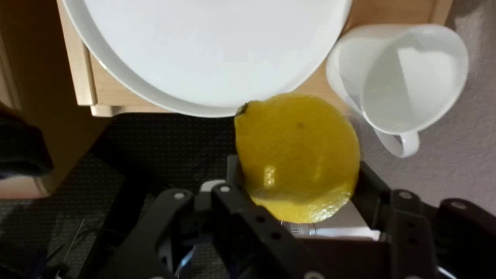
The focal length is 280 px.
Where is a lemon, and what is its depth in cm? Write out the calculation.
Position in the image: (297, 140)
Edge pixels: (285, 93), (315, 222)
Size in the image = √((315 − 285)² + (222 − 93)²) = 132 px
True size ≈ 7.0 cm
Distance = focal length × true size / size in the image = 280 × 7.0 / 132 = 14.8 cm
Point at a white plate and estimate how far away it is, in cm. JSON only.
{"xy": [205, 55], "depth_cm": 28.3}
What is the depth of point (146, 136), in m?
1.12
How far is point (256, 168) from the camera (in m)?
0.14
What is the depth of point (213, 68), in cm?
28.9
